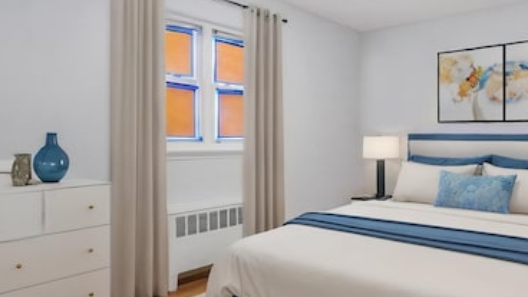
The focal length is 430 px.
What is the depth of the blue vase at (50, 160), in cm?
244.1
